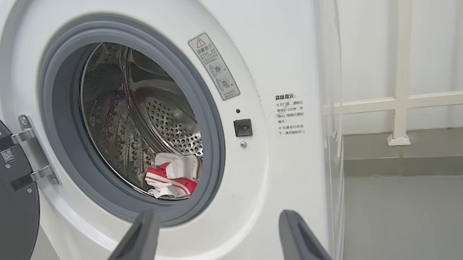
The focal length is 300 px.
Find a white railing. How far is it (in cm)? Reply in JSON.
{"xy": [405, 101], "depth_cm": 88.9}
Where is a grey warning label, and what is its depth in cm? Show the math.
Pixel: (202, 46)
Opposite edges: (197, 36), (233, 96)
Size in pixels = sqrt((233 - 197)^2 + (96 - 36)^2) = 70 px
Real size ≈ 7.7 cm
Distance = focal length * real size / size in pixels = 300 * 7.7 / 70 = 33.0 cm
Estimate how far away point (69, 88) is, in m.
0.47
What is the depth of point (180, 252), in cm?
50.6
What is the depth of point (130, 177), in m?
0.59
